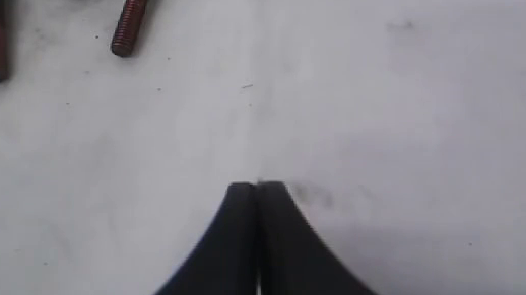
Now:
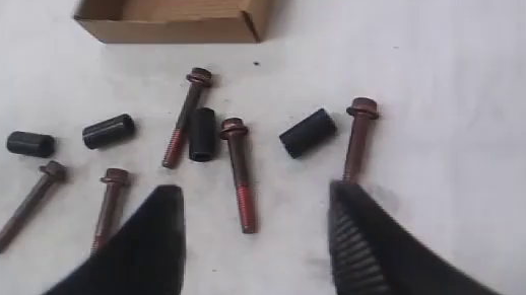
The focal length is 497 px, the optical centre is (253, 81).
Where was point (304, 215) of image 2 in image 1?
[73, 56]
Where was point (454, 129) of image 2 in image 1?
out of view
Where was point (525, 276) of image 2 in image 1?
[329, 90]
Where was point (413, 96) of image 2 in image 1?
out of view
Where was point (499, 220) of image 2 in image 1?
[304, 37]
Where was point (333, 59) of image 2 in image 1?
out of view
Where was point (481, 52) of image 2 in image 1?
out of view
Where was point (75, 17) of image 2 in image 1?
out of view
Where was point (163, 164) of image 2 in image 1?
out of view
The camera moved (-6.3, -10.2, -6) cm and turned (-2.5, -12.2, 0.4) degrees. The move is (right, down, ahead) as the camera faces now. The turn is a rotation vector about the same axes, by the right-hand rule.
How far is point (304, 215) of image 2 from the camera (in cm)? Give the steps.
Match in image 1: (73, 56)
Lens distortion: small
Without the rotation = (73, 56) rotated by (2.5, 12.2, -0.4) degrees = (185, 37)
Shift in y = 37 - 215 = -178 px
Pixels from centre = 37 - 81 = -44 px
Depth = (focal length * move down - pixels from centre * move ahead) / shift = (497 * (-10.2) - (-44) * (-6)) / (-178) = (-5069.4 - 264) / (-178) = -5333.4 / (-178) = 30.0 cm
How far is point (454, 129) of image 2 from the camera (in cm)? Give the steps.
Match in image 1: out of view, so can't triangulate
Depth by eye: about 29.6 cm
